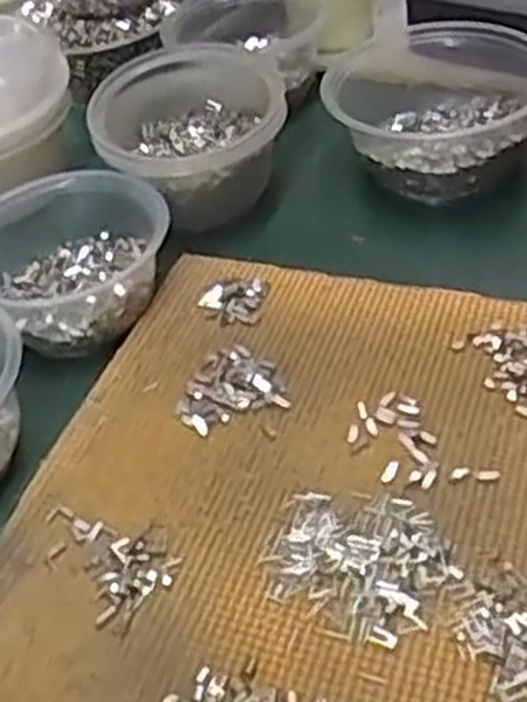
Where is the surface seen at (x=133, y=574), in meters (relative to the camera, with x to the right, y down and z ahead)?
(-0.053, 0.088, 0.410)

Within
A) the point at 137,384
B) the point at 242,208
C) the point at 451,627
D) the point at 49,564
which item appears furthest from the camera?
the point at 242,208

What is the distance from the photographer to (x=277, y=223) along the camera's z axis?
61.8 centimetres

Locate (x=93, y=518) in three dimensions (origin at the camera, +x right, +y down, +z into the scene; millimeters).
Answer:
(-73, 70, 435)

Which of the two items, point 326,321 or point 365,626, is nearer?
point 365,626

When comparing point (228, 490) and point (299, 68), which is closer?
point (228, 490)

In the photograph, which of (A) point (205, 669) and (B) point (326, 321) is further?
(B) point (326, 321)

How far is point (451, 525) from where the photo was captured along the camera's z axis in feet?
1.327

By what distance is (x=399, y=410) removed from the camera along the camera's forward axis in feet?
1.470

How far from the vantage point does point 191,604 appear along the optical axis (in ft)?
1.310

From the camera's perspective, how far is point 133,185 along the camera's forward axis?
533 millimetres

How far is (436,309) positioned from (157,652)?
0.212 meters

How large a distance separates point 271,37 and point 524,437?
1.297 ft

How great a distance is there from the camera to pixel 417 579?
38.8 centimetres

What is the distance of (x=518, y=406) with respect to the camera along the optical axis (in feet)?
1.441

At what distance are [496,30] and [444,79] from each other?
0.086m

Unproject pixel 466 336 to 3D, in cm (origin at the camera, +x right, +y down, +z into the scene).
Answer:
(9.8, -0.8, 47.4)

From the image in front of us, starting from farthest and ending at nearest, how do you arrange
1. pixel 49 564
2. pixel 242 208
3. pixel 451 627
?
1. pixel 242 208
2. pixel 49 564
3. pixel 451 627

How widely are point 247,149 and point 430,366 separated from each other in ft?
0.567

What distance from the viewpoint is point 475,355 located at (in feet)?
1.527

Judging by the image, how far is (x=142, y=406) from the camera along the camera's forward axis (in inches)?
18.92

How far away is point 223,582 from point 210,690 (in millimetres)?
44

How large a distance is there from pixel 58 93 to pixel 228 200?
5.14 inches
